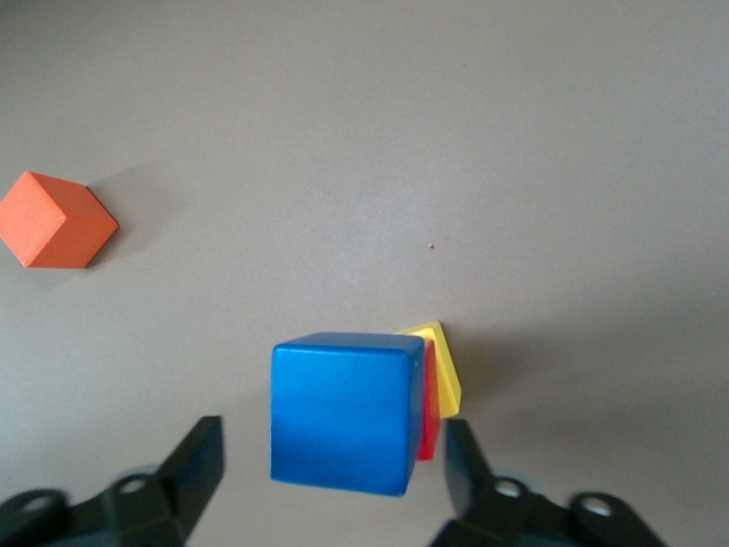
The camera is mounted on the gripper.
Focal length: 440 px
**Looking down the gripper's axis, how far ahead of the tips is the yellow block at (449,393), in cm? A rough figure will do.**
7 cm.

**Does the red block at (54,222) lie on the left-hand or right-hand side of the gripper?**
Left.

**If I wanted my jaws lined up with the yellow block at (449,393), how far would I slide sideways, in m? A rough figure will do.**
Right 0.06 m.

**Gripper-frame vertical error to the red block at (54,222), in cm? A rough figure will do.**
Up 8 cm.

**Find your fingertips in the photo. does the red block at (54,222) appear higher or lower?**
Higher.

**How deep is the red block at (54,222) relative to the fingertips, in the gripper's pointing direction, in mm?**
158 mm.

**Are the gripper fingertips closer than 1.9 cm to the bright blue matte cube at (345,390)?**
No.

